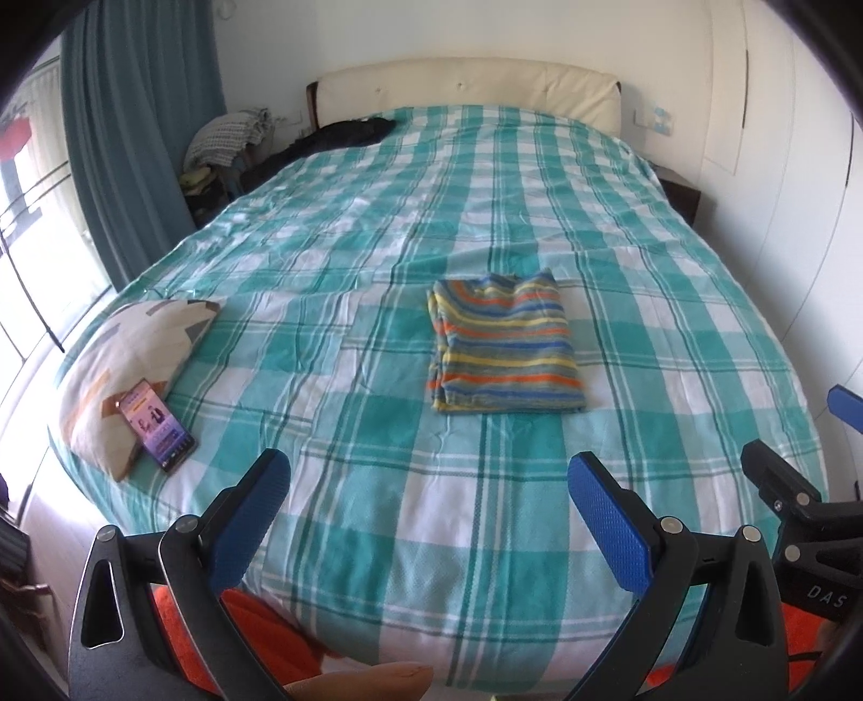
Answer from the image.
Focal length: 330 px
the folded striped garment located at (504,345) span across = 7.2 inches
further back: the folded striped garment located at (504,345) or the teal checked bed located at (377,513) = the folded striped garment
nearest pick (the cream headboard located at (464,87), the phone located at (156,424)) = the phone
